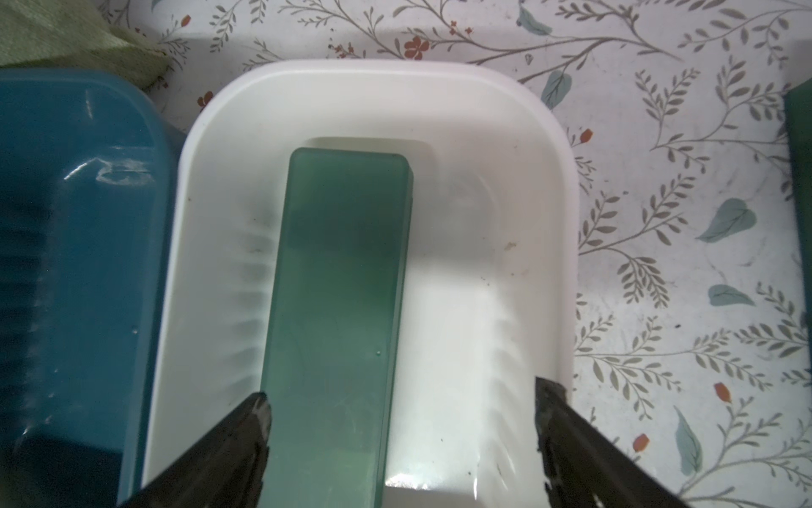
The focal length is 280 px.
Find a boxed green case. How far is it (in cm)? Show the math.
Position in the image: (338, 286)
Edges: (268, 325), (398, 338)
Span in the image = sqrt((398 - 268)**2 + (338 - 325)**2) = 131 px
Physical span ~ 7.0 cm
Depth = focal length * physical span / span in the image = 280 * 7.0 / 131 = 15.0 cm
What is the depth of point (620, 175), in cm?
16.8
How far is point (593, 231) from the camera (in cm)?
16.7
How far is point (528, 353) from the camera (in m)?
0.133
